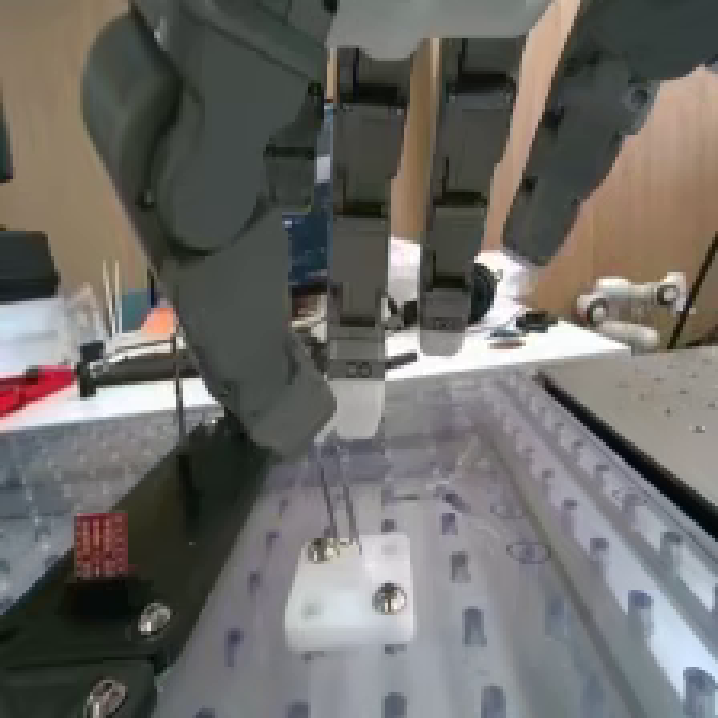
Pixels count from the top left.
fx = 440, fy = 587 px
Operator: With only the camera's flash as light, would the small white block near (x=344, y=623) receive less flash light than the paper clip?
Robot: no
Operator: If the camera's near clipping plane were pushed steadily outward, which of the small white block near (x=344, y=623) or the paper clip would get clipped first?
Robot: the small white block
